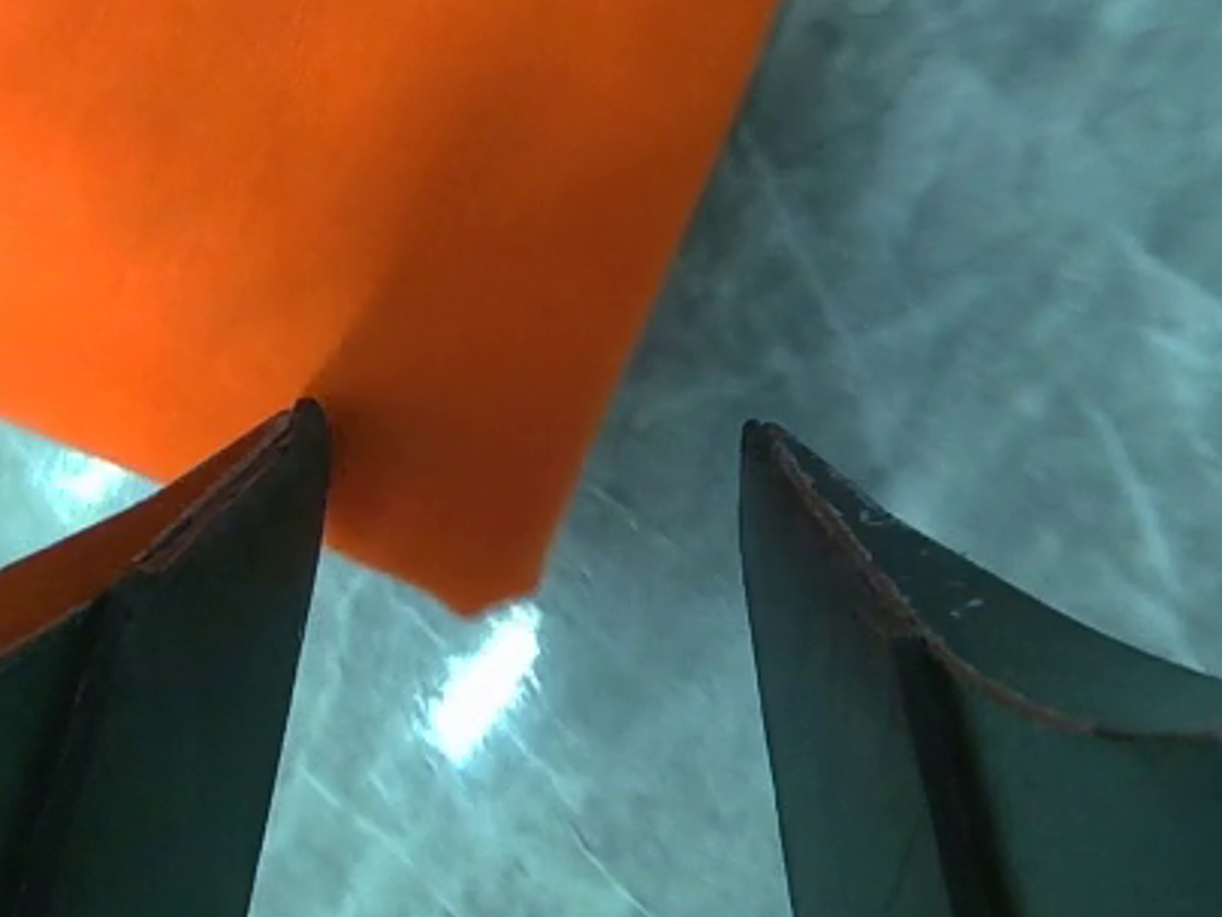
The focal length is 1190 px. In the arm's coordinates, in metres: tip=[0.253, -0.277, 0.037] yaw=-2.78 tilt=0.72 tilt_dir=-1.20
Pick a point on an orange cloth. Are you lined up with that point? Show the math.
Orange cloth: at (191, 1)
Where the gripper would land if lowered vertically: (540, 399)
Error right in the image: about -0.047 m
Error up in the image: about 0.055 m
Image right, in the arm's axes = (cos(yaw), sin(yaw)) = (cos(-2.78), sin(-2.78)) = (-0.935, -0.354)
Image up, in the arm's axes = (-sin(yaw), cos(yaw)) = (0.354, -0.935)
Move = error right * image right + error up * image up = -0.047 * (-0.935, -0.354) + 0.055 * (0.354, -0.935) = (0.063, -0.035) m
Target = tip + move = (0.253, -0.277) + (0.063, -0.035) = (0.316, -0.312) m
Distance to move = sqrt(0.063^2 + (-0.035)^2) = 0.072 m
Lined up (within 0.02 m)? 0.072 >= 0.02, so no
